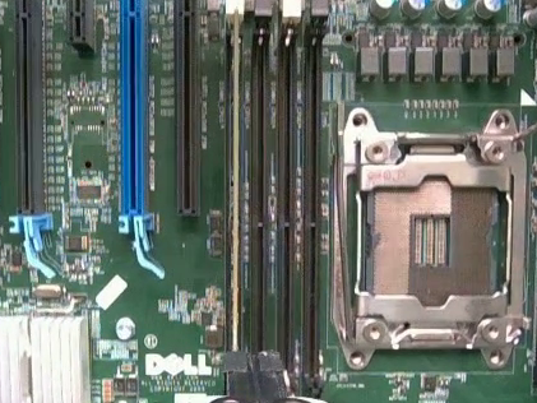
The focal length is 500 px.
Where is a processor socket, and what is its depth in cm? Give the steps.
Position in the image: (430, 234)
Endpoints: (430, 134), (430, 347)
Size in the image = 347 - 134 = 213 px
Actual size ≈ 8.4 cm
Depth = focal length × actual size / size in the image = 500 × 8.4 / 213 = 19.7 cm
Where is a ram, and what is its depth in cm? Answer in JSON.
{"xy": [234, 180], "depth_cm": 19.9}
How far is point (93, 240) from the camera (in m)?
0.203
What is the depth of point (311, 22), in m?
0.184
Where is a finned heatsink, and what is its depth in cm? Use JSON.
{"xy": [27, 370], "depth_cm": 19.6}
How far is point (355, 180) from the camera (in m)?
0.199
